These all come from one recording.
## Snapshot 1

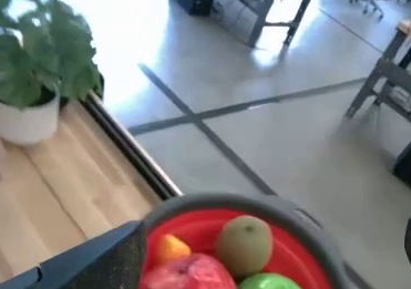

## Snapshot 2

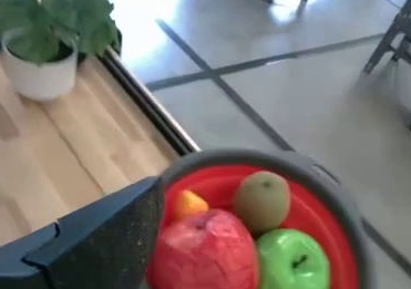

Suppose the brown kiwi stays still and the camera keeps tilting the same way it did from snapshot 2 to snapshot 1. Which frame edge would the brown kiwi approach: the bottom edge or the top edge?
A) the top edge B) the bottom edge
B)
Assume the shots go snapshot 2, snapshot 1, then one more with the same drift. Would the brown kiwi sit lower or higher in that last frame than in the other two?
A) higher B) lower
B)
